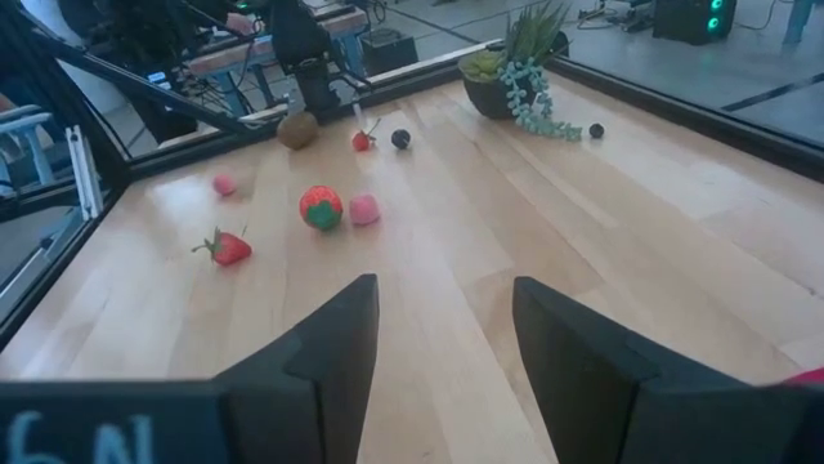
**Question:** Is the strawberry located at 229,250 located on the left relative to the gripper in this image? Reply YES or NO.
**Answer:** YES

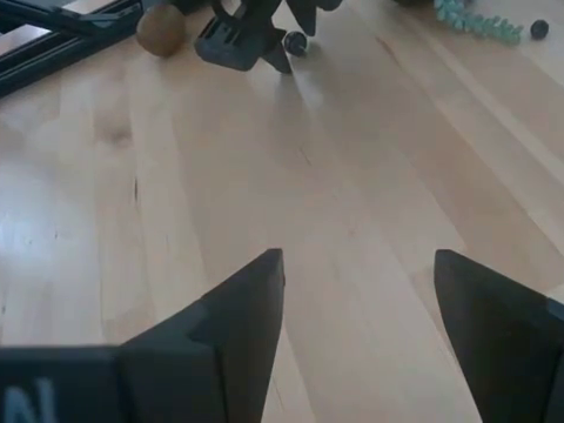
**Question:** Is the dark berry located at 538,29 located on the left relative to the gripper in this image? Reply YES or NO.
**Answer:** NO

